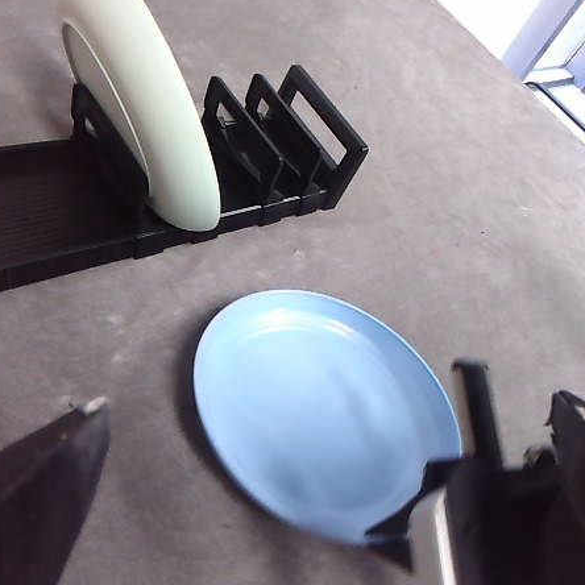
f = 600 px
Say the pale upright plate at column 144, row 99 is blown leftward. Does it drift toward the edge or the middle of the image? the edge
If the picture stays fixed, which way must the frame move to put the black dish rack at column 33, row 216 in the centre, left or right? left
